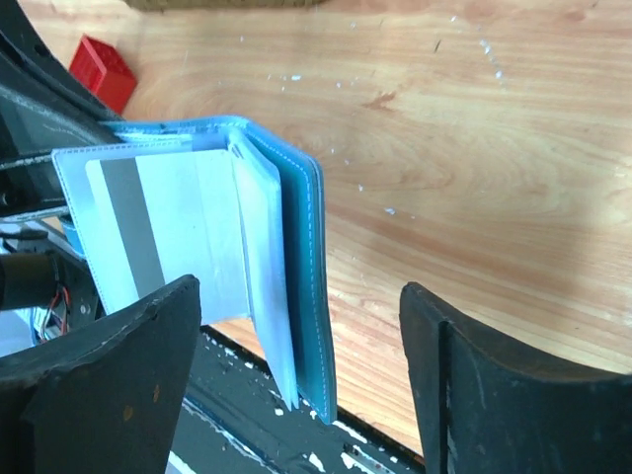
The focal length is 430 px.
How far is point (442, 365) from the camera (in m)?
0.100
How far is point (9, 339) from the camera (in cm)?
58.9
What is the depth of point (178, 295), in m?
0.129
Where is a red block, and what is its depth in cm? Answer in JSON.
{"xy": [100, 69], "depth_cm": 39.9}
